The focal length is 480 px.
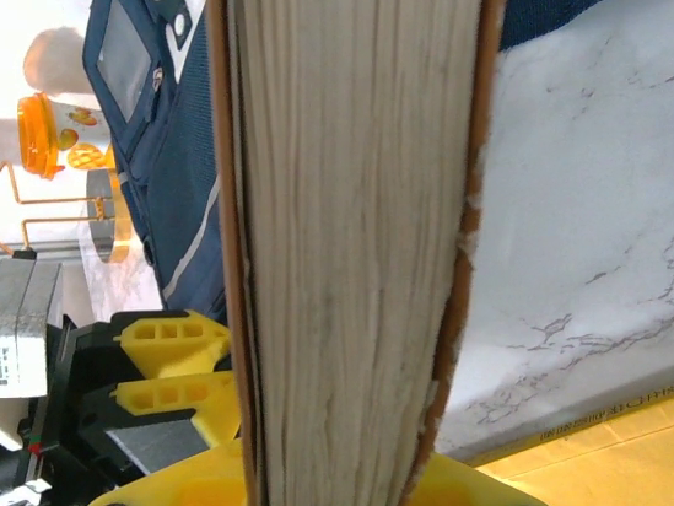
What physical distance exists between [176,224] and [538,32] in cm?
25.1

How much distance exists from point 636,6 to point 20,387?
10.17 inches

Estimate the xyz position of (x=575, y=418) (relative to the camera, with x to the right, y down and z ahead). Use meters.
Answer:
(0.095, 0.066, 0.193)

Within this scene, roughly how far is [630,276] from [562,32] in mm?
95

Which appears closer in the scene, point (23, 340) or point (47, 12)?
point (23, 340)

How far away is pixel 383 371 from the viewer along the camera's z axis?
61 millimetres

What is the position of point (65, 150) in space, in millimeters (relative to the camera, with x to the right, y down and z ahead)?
(-300, -113, 524)

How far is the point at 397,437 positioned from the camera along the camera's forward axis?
0.203 feet

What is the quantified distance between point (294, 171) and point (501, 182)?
174mm

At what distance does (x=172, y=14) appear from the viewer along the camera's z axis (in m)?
0.326

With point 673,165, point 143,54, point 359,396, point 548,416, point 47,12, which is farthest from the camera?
point 47,12

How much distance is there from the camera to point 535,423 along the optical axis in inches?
8.14

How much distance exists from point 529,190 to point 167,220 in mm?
254

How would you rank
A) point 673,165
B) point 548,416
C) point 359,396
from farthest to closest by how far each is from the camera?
point 548,416 → point 673,165 → point 359,396

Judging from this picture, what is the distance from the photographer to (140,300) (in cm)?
62.6

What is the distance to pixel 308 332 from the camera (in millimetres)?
59

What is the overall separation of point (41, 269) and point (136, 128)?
0.241 meters

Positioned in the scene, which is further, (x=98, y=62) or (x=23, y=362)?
(x=98, y=62)

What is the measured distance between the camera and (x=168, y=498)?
6.5 centimetres

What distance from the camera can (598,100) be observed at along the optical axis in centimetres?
17.9

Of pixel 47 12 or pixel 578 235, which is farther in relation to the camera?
pixel 47 12

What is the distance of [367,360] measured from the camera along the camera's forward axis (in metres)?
0.060

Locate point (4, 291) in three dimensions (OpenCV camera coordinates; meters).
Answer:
(-0.123, 0.014, 0.173)
